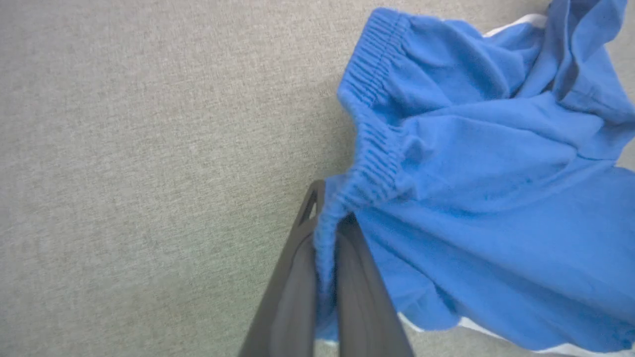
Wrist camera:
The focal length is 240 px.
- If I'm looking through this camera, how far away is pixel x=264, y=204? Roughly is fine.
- 14 centimeters
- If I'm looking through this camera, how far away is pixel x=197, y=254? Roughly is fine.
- 13 centimeters
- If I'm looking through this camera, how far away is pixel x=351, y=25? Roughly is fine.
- 17 centimeters
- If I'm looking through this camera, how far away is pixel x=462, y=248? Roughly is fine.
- 12 centimeters
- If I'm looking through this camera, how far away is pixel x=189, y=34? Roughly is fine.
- 16 centimeters
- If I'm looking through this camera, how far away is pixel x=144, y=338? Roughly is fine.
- 12 centimeters
